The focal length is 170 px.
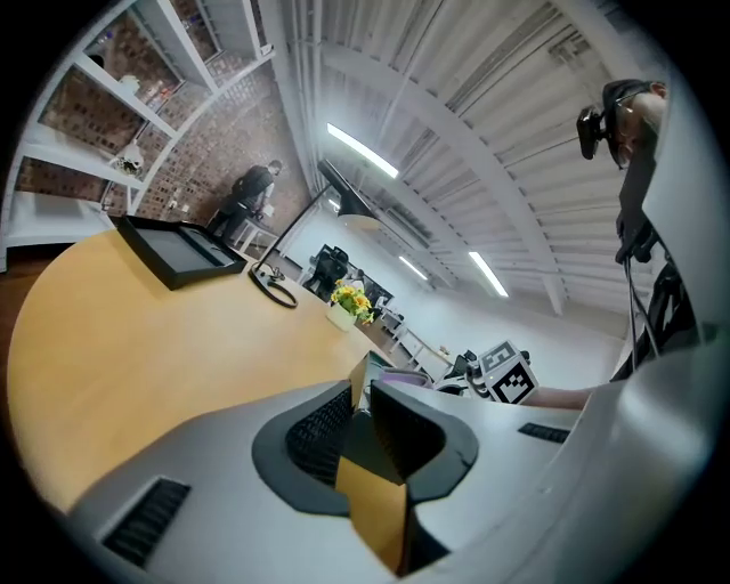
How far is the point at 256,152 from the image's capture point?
2038 millimetres

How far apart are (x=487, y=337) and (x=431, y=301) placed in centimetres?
234.2

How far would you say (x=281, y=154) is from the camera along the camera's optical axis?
8.572ft

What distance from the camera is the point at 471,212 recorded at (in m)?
2.486

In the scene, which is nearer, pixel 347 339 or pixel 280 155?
pixel 347 339

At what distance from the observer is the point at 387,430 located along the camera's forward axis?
0.279 feet

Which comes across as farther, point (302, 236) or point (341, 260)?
point (302, 236)

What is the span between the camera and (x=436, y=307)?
17.023ft

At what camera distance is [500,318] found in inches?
129.04

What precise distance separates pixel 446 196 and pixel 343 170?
256.7cm

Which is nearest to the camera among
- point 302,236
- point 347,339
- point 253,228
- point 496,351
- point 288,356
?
point 496,351

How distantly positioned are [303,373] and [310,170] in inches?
196.03

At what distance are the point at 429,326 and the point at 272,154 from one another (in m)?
5.685

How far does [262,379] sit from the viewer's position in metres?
0.225

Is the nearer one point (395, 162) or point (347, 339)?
point (347, 339)

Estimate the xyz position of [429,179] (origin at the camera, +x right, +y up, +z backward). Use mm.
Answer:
(1084, 1836, -2492)

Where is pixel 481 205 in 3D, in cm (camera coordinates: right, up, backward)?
(180.6, 128.8, -219.7)

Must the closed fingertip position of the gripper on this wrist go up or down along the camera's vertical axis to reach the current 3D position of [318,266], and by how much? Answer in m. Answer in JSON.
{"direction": "up", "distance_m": 0.374}

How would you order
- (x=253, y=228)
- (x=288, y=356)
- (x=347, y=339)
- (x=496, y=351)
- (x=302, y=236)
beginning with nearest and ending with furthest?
(x=496, y=351) < (x=288, y=356) < (x=347, y=339) < (x=253, y=228) < (x=302, y=236)

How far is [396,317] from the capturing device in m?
5.317

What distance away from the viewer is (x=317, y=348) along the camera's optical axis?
1.424 feet

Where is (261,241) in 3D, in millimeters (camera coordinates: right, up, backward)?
(-2746, 1288, -4119)

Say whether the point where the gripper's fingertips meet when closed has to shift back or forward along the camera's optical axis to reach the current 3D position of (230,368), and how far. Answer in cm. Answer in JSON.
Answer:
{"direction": "forward", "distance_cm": 8.7}

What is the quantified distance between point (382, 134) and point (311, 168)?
2.344 meters

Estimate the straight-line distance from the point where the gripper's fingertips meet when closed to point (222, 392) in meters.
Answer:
0.202

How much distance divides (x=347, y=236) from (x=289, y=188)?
212.1 centimetres

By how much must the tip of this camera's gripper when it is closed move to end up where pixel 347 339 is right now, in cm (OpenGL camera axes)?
(-7.5, -14.1, -54.0)
